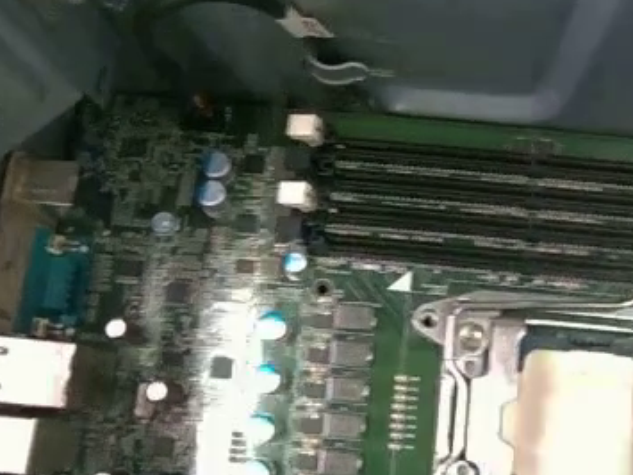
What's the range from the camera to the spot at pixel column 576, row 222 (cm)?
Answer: 20.9 cm from the camera.
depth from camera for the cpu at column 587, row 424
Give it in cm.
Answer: The depth is 18.9 cm.
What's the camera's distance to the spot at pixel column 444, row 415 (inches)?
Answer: Its depth is about 7.8 in.
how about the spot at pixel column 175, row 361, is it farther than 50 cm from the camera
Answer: No
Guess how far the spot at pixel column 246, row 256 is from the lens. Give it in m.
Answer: Around 0.222 m.
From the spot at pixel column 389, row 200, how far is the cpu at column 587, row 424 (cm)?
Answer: Around 8.9 cm, point to point.
